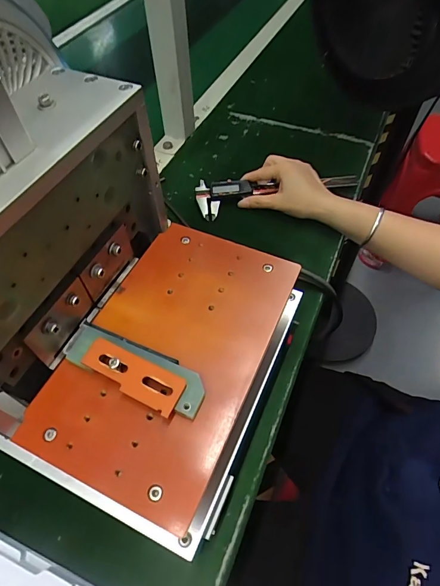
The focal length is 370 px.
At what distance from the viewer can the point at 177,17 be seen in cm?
48.3

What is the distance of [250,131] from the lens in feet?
2.116

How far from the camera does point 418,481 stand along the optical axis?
245 mm

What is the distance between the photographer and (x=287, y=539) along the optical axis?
20.54 inches

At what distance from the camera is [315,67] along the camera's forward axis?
2.282 ft

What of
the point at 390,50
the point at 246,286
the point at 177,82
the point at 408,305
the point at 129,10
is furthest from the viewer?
the point at 408,305

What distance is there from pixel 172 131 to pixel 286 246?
299 millimetres

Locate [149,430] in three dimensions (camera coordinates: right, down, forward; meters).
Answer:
(-0.050, 0.097, 0.262)

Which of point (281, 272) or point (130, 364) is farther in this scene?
point (281, 272)

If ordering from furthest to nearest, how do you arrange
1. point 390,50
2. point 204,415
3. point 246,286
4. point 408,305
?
point 408,305, point 390,50, point 246,286, point 204,415

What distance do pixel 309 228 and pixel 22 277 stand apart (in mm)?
381

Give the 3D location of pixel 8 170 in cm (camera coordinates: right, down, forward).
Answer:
(-12.0, -7.0, 21.2)

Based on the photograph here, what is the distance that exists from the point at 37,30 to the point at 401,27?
0.516 meters

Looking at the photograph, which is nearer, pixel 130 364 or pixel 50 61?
pixel 130 364

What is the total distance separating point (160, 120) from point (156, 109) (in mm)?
18

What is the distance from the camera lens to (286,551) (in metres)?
0.515

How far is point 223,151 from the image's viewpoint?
2.049 feet

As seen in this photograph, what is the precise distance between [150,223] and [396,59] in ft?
1.927

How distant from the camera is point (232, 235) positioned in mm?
526

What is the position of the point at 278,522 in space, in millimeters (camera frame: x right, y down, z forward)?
(83, 329, 533)

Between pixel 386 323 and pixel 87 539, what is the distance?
3.782 ft

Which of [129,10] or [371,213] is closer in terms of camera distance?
[371,213]

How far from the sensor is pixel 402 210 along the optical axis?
1168mm
